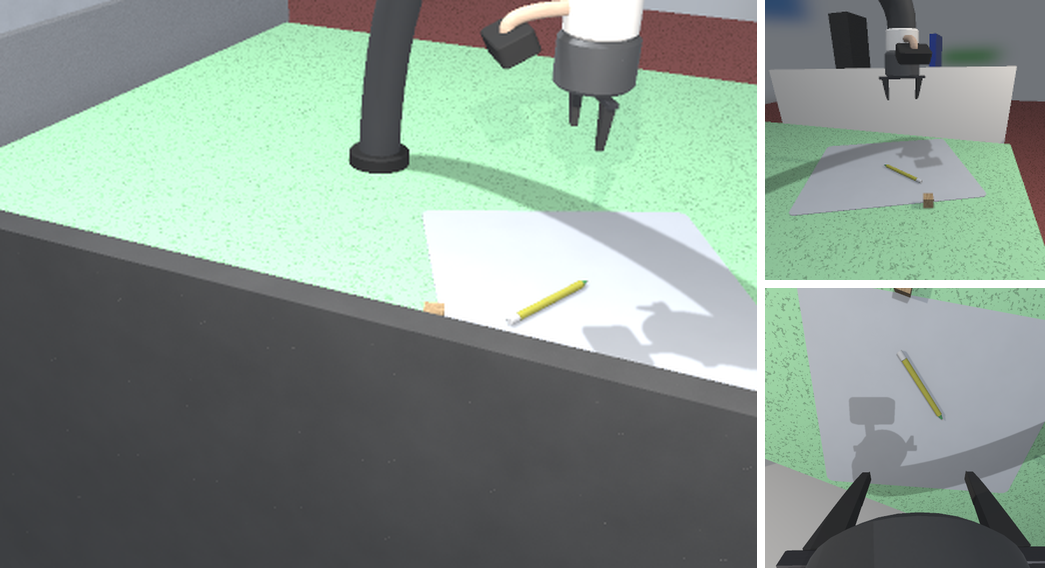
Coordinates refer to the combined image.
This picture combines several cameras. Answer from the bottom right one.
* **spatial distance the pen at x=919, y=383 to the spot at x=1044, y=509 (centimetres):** 48.6
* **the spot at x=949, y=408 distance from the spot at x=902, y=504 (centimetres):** 27.6
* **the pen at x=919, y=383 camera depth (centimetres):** 27.0
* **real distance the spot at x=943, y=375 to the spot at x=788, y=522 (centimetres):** 56.0
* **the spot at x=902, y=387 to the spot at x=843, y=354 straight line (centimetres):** 10.4
